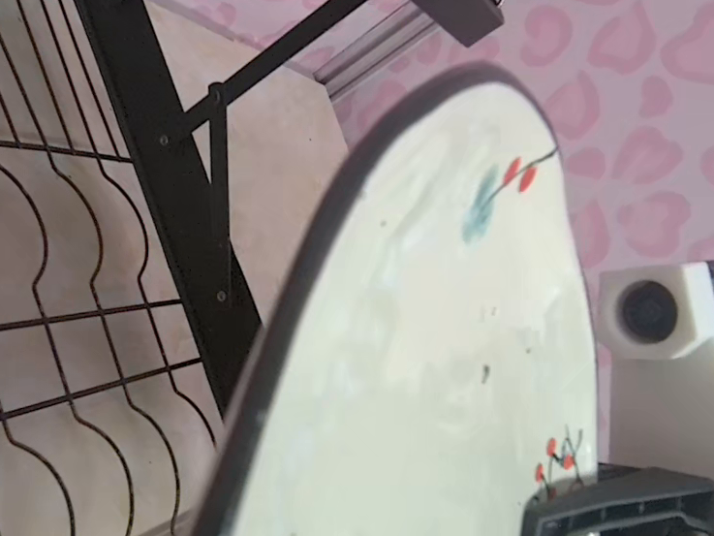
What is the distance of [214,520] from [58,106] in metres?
0.38

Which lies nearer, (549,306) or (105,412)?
(549,306)

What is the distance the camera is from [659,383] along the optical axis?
9.50 inches

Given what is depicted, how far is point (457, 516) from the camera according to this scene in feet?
0.45

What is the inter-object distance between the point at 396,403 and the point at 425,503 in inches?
0.99

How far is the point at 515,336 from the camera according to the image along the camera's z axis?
16.1cm

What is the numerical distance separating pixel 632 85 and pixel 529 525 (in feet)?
2.10

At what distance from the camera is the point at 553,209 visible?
170 mm

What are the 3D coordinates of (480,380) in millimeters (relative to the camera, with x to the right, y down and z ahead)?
(26, 23, 144)

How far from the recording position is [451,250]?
121 mm

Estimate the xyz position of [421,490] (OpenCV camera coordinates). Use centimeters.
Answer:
(1.2, 4.0, 12.2)

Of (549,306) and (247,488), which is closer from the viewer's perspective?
(247,488)

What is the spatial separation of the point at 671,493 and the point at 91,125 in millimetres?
375

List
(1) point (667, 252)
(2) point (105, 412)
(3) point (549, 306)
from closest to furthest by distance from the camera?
(3) point (549, 306)
(2) point (105, 412)
(1) point (667, 252)

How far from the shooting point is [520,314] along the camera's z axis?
162 millimetres

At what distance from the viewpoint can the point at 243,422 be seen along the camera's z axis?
7.1cm

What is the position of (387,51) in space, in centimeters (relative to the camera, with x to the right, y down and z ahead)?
(3.1, -24.0, 81.3)

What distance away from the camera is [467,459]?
0.462ft

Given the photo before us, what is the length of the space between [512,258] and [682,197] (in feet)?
2.04

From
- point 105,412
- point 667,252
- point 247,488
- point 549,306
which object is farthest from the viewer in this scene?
point 667,252

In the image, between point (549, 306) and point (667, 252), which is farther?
point (667, 252)

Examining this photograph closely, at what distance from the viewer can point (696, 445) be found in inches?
9.18

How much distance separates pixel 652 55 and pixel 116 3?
539 mm
